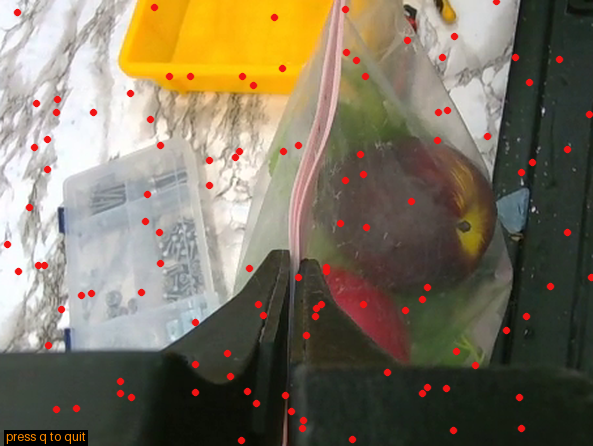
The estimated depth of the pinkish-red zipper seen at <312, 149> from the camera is 167 mm.
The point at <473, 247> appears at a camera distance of 231 mm.
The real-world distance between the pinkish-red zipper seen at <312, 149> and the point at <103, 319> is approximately 379 mm.
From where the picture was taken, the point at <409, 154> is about 213 mm away.
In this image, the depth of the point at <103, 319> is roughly 478 mm.
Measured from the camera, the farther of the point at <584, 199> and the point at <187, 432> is the point at <584, 199>.
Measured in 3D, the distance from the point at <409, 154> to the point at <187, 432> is 183 mm.
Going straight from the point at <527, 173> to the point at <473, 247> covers 223 mm.
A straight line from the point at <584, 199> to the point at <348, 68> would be 297 mm long.
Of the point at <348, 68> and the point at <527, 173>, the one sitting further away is the point at <527, 173>.
